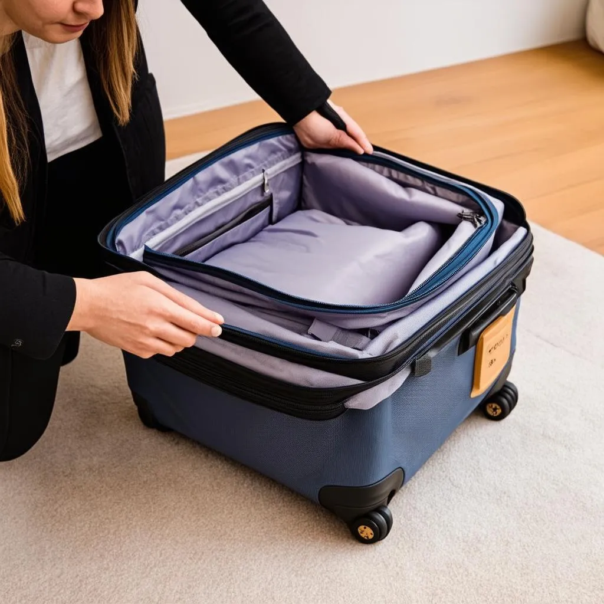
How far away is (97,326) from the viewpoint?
1.00 meters

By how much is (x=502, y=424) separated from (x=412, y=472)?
251mm

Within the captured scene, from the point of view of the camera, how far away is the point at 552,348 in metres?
1.55

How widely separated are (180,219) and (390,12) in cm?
175

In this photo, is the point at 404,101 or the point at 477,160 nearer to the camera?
the point at 477,160

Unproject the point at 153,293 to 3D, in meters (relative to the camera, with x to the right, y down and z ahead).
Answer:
(-0.17, -0.01, 0.98)

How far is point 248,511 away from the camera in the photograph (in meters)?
1.25

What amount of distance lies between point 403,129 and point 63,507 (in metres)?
1.60

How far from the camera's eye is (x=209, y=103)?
8.64 feet

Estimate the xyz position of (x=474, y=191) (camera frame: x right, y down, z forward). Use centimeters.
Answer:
(26, -17, 130)

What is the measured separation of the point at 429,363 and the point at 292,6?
1.80 m

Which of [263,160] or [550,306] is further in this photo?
[550,306]

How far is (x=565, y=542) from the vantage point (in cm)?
118

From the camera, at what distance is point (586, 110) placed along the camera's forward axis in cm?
259

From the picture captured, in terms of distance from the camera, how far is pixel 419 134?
8.05 ft

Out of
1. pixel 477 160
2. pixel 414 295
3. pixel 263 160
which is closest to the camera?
pixel 414 295

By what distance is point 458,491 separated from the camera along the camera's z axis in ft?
4.17

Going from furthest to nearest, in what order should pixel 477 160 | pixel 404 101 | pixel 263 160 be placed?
pixel 404 101 → pixel 477 160 → pixel 263 160

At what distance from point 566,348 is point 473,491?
0.41 meters

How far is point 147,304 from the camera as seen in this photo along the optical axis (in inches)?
38.5

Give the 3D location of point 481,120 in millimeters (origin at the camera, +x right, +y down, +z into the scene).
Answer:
(532, -541, 2543)

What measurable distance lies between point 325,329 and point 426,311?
13 cm

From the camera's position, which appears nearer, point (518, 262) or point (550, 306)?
point (518, 262)
